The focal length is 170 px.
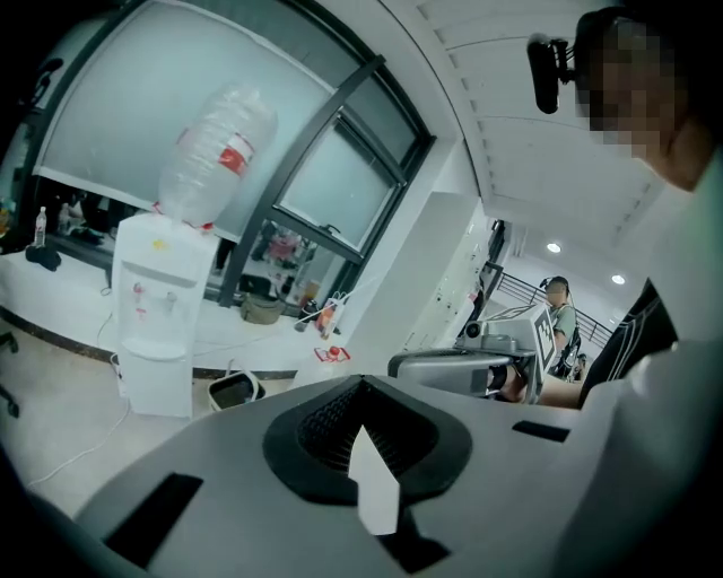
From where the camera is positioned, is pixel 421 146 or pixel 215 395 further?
pixel 421 146

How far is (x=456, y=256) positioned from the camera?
1.030 metres

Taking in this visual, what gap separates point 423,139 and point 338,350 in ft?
6.778

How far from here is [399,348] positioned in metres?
1.083

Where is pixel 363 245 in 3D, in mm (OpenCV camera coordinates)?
(27, -367, 1452)

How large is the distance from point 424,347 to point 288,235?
1.431 m

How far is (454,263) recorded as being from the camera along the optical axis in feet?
3.434

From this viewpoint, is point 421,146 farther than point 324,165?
Yes

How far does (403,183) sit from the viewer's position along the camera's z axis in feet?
4.385

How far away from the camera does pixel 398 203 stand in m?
1.389

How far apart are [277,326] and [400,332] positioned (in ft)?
2.728

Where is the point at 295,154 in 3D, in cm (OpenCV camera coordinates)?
(-37.7, -78.3, 81.4)

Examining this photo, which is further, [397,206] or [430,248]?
[397,206]

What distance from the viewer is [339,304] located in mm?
1296

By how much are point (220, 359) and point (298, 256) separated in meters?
0.915

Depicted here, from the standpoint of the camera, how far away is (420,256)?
1150mm

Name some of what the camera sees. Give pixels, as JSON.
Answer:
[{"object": "water dispenser", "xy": [162, 296]}]

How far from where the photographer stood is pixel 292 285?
4.643 feet
